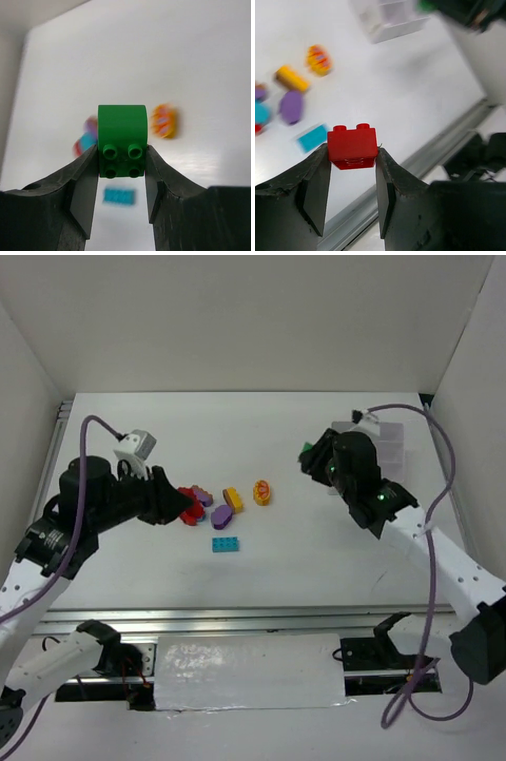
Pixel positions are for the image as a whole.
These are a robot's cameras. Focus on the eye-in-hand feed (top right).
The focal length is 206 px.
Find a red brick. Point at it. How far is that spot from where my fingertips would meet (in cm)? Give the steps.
Where the fingertips would meet: at (353, 150), depth: about 14.9 cm
Red brick: at (352, 147), depth: about 13.2 cm
Ahead = object depth - fingertip depth = 13.2 - 14.9 = -1.7 cm
Right of the fingertips: about 0.0 cm
Down from the fingertips: about -0.4 cm
Straight-line distance = sqrt(ahead^2 + right^2 + down^2) = sqrt((-1.7)^2 + 0.0^2 + (-0.4)^2) = 1.7 cm
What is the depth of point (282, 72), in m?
0.40
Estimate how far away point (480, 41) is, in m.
0.69
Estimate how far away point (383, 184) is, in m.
0.09
